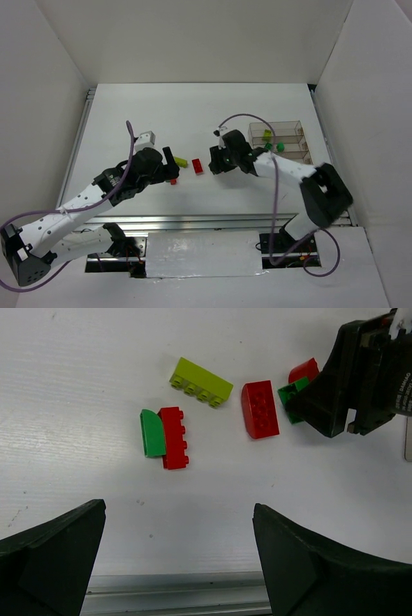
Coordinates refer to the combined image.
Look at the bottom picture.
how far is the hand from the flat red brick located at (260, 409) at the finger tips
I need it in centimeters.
That's about 21.4 cm.
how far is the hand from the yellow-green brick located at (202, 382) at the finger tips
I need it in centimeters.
That's about 17.9 cm.
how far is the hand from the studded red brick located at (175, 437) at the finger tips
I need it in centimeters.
That's about 14.3 cm.
